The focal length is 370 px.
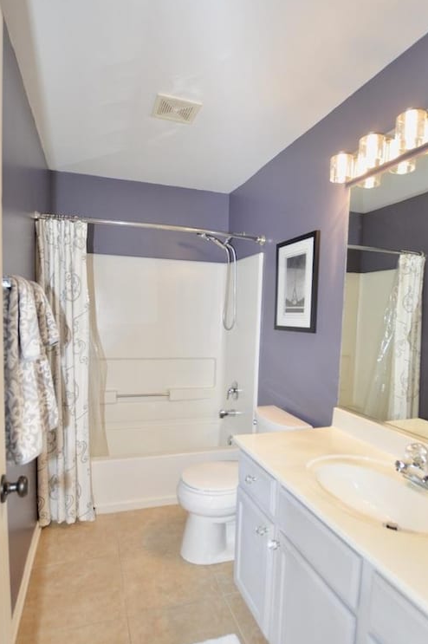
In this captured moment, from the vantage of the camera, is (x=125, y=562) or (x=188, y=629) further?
(x=125, y=562)

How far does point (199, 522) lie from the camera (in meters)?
1.97

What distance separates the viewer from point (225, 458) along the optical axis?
264 centimetres

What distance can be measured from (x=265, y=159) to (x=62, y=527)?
8.92 feet

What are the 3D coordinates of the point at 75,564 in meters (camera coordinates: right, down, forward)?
(-0.75, 1.32, 1.95)

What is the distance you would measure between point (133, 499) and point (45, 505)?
0.56m

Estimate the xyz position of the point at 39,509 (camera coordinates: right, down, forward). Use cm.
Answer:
(-108, 117, 225)

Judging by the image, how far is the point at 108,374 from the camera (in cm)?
306

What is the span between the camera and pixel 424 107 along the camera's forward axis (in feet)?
4.58

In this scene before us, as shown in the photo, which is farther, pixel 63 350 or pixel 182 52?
pixel 63 350

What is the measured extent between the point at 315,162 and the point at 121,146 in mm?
1202

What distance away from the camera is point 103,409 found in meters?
3.04

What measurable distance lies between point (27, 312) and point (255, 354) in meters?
1.67

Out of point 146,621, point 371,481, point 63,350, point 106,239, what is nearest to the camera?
point 371,481

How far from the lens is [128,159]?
261 centimetres

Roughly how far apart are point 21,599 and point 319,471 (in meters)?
1.50

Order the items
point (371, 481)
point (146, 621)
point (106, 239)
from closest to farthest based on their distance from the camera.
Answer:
point (371, 481)
point (146, 621)
point (106, 239)

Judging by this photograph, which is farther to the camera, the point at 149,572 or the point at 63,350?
the point at 63,350

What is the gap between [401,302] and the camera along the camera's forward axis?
5.04 ft

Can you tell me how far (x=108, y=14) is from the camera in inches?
53.5

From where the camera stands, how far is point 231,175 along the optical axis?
112 inches

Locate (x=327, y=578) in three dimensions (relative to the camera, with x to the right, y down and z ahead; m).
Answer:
(0.33, 0.74, 1.02)

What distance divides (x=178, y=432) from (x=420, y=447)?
229 cm
